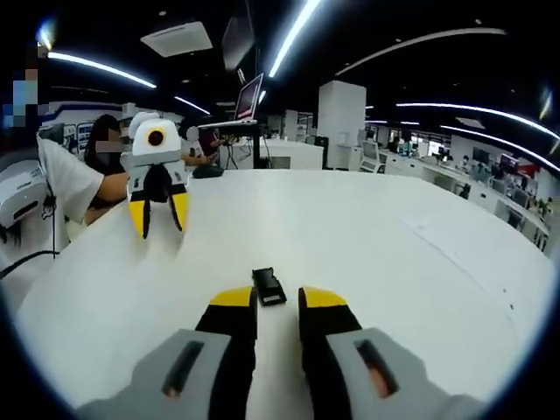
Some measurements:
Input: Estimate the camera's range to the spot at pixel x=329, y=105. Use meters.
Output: about 4.278 m
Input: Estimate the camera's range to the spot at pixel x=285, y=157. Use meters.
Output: about 2.108 m
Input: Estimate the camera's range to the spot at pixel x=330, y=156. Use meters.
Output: about 4.601 m
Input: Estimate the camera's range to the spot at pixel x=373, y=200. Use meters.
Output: about 0.393 m
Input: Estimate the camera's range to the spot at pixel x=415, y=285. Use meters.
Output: about 0.146 m
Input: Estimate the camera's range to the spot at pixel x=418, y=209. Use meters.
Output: about 0.354 m
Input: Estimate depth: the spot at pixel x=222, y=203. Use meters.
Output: about 0.349 m
